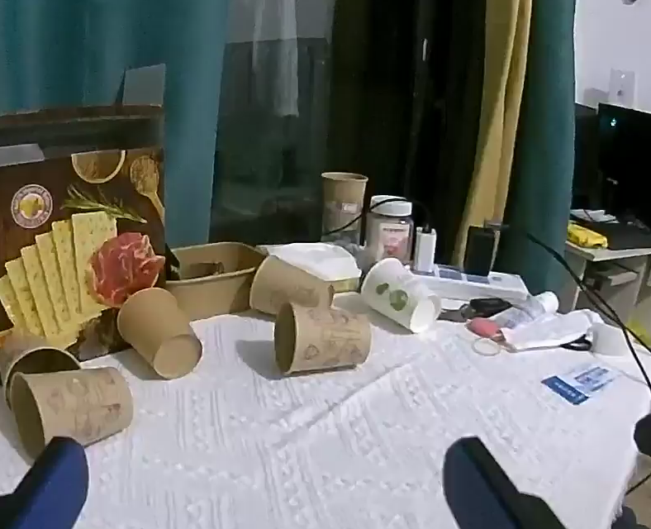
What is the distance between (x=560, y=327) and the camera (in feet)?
2.053

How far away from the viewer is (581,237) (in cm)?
125.0

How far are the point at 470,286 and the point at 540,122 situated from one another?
0.622 m

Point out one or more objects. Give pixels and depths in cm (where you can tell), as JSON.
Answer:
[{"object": "white tablecloth", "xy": [270, 485], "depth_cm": 34.9}, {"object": "brown tray", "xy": [208, 274]}, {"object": "cracker box", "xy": [70, 257], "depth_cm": 44.7}]

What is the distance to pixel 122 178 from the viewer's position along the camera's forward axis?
0.468 m

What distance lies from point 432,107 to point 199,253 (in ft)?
2.675

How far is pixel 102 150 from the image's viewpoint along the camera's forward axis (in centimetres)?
44.5

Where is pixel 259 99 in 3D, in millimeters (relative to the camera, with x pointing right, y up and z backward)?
(-189, 502, -1479)

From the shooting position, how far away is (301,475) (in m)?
0.364

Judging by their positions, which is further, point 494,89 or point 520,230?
point 520,230

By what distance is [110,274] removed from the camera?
48.5cm

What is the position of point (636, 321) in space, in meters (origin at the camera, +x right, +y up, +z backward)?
(1.197, -0.192, -1.672)

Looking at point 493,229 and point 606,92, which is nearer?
point 493,229

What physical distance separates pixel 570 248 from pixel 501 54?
0.521 metres

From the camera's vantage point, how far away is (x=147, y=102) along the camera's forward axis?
1.696 ft

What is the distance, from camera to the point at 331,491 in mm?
349

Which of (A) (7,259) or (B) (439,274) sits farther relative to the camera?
(B) (439,274)

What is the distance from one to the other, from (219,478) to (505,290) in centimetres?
51.5
